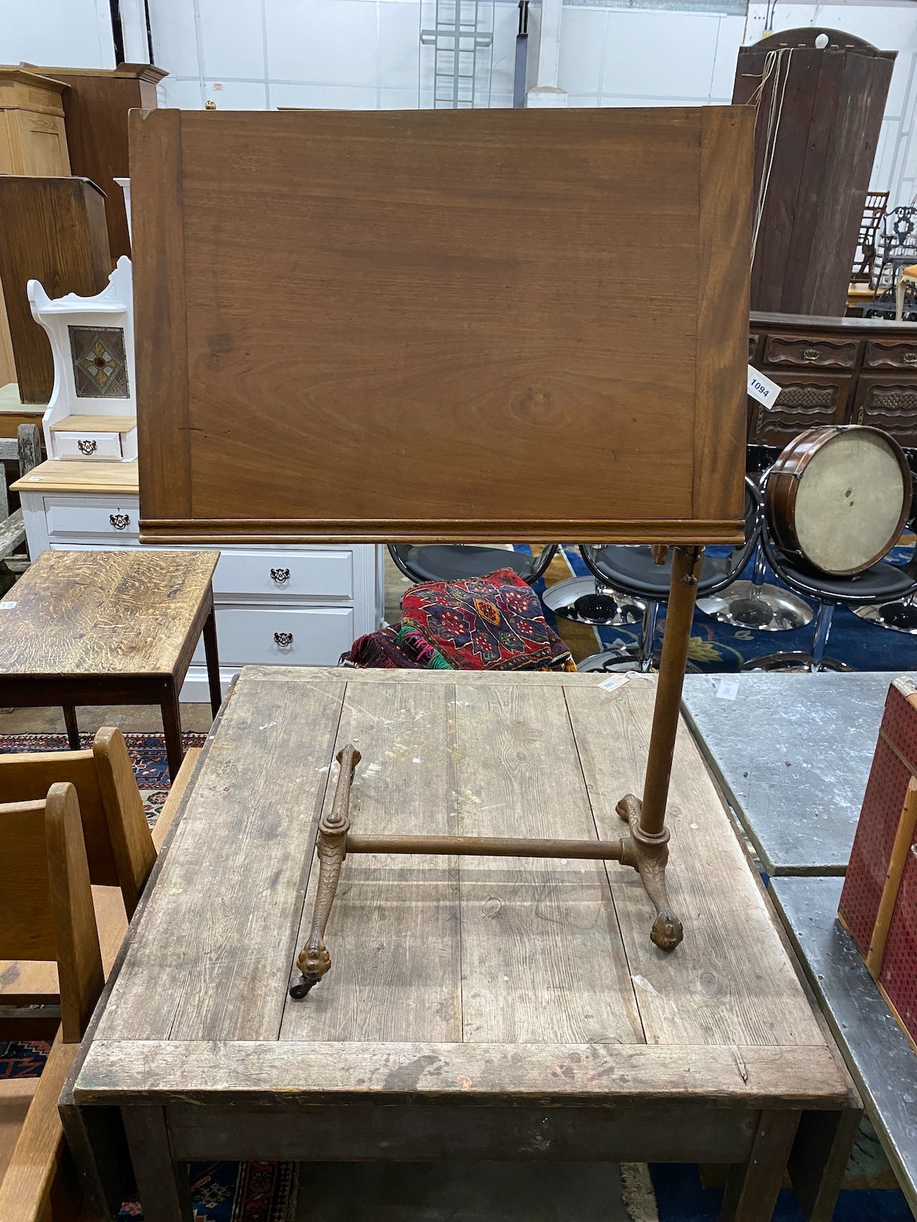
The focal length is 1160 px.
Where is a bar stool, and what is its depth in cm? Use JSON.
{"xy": [654, 584], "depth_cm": 279.1}
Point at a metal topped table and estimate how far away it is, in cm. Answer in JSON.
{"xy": [790, 759], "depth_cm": 183.5}
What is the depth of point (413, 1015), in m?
1.409
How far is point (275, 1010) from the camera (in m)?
1.407
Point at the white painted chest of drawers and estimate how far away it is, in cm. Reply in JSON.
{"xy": [244, 574], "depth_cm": 284.3}
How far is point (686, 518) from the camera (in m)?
1.320
